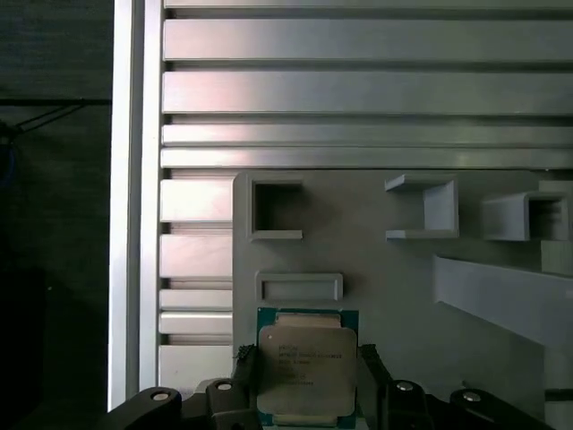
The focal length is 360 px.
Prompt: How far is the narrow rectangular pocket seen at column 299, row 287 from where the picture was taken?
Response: ~0.237 m

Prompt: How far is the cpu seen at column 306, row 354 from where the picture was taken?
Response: ~0.151 m

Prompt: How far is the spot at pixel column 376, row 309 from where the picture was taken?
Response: ~0.248 m

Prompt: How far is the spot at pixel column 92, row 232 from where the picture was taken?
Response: ~1.098 m

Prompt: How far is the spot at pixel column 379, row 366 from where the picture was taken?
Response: ~0.134 m

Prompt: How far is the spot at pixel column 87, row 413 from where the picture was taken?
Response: ~1.075 m

